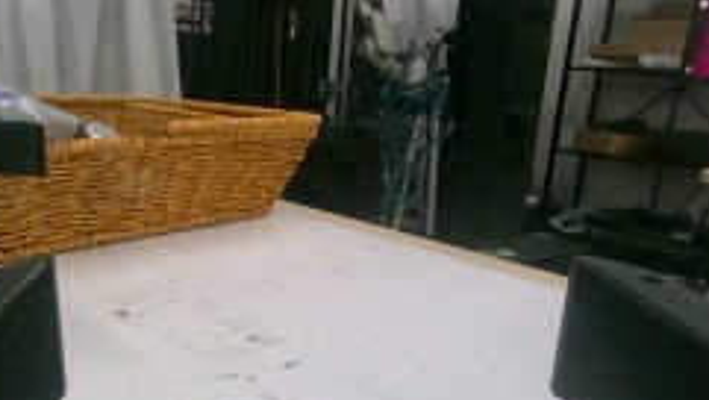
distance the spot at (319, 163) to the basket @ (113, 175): 1.67 metres
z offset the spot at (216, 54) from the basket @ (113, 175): 1.75 metres
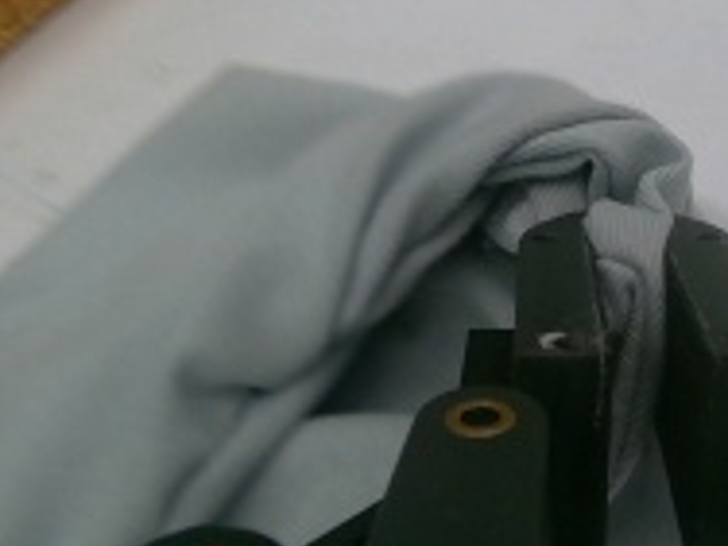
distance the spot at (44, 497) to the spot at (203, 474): 0.03 metres
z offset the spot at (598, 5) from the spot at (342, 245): 0.08 metres
